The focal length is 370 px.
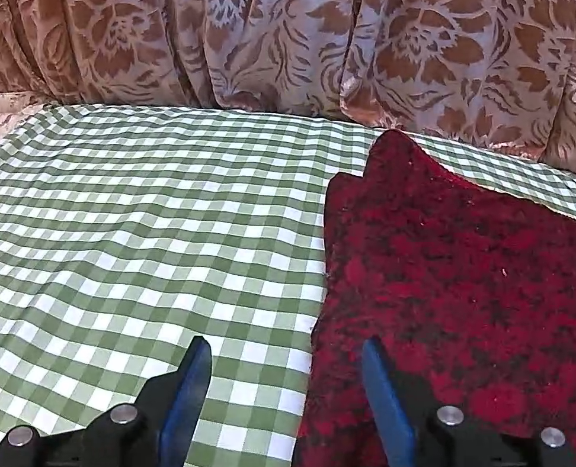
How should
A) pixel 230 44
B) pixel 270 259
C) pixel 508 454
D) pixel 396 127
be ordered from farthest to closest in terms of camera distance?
pixel 396 127
pixel 230 44
pixel 270 259
pixel 508 454

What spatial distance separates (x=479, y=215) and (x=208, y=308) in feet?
0.688

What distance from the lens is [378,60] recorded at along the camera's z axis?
0.493 m

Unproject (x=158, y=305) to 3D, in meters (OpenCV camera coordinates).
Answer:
(-0.094, 0.051, 0.250)

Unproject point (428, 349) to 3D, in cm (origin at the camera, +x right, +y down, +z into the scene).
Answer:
(6.9, 5.6, 16.2)

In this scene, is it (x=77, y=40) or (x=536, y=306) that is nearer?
(x=536, y=306)

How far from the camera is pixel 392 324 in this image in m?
0.172

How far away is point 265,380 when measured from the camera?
0.210 m

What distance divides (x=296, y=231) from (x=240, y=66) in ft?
1.002

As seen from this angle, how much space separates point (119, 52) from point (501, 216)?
550mm

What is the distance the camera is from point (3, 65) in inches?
20.08

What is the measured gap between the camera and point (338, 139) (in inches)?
17.95

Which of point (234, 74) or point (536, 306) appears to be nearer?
point (536, 306)

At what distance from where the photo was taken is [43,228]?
12.80 inches

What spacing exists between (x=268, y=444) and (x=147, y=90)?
548mm

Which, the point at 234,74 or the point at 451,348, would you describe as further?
the point at 234,74

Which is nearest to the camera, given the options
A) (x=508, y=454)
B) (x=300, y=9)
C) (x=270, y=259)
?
(x=508, y=454)

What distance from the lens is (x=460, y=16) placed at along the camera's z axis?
385mm

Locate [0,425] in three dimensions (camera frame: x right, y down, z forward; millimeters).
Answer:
(-189, 122, 157)

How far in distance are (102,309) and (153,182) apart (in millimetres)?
171

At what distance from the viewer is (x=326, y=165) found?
1.320ft

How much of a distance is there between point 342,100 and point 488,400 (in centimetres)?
45.3

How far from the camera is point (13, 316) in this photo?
0.231 metres
